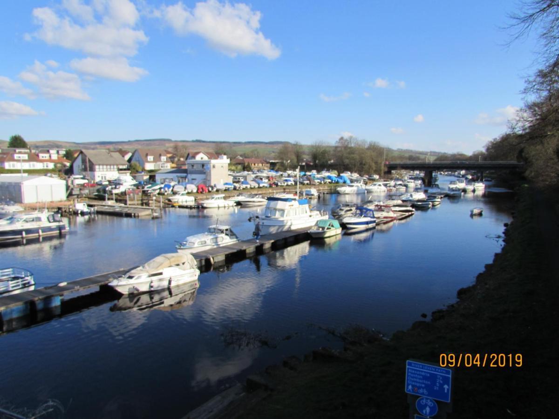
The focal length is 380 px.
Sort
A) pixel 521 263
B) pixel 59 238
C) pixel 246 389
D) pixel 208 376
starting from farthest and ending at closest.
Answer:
pixel 59 238, pixel 521 263, pixel 208 376, pixel 246 389

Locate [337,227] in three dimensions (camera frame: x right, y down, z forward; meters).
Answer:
(5.50, 1.75, 36.44)

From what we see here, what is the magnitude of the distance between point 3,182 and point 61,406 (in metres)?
48.3

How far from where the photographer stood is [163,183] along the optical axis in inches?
2662

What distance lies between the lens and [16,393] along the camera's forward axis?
462 inches

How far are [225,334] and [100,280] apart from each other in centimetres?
870

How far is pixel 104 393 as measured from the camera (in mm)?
11750

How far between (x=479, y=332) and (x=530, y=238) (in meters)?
16.7

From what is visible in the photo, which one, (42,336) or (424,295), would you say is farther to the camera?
(424,295)

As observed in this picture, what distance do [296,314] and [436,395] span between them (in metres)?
12.3

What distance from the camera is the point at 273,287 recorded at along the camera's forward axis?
2134 centimetres

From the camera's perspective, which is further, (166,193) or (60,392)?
(166,193)

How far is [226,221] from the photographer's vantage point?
4416cm

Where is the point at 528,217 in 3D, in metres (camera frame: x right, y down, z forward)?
(22.00, 0.72, 33.88)

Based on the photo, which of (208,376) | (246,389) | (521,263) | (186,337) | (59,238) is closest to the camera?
(246,389)

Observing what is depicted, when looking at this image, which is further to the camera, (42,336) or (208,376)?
(42,336)

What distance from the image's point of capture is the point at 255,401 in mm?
9633

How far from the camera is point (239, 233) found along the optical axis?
3666 centimetres

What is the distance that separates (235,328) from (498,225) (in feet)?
124

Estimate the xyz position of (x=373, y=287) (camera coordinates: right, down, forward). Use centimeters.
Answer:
(519, 432, 2112)

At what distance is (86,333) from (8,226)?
23.5 metres

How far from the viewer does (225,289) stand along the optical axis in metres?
21.2

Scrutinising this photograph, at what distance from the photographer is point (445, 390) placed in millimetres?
5371
